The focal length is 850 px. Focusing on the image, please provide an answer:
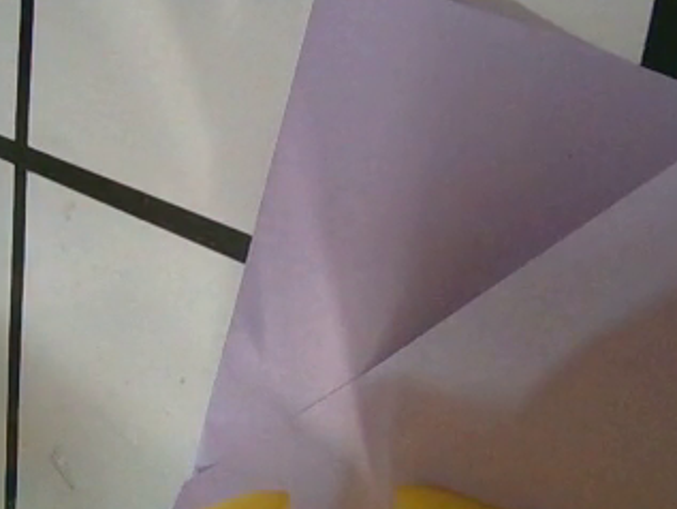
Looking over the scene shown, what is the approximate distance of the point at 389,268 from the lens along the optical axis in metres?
0.09

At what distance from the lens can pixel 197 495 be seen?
12.1 cm

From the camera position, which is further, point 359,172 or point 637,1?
point 359,172

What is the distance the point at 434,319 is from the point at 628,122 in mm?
29

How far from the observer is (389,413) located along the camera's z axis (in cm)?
9.5

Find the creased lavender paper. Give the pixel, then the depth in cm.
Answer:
(603, 338), 7.8 cm

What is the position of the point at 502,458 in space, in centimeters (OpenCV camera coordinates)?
(1.7, 2.1, 8.6)

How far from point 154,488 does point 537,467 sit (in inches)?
2.58

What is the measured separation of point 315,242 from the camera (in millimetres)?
99

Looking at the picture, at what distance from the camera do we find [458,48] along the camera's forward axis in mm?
83

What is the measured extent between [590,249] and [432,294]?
1.9cm

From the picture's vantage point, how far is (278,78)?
3.90 inches

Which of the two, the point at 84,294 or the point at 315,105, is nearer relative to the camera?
the point at 315,105

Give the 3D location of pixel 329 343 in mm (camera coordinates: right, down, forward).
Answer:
(-1, 10, 100)

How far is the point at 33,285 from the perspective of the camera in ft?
0.47

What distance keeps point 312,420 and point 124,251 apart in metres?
0.04

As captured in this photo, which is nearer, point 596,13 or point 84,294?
point 596,13

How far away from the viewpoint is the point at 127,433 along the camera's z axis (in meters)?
0.13
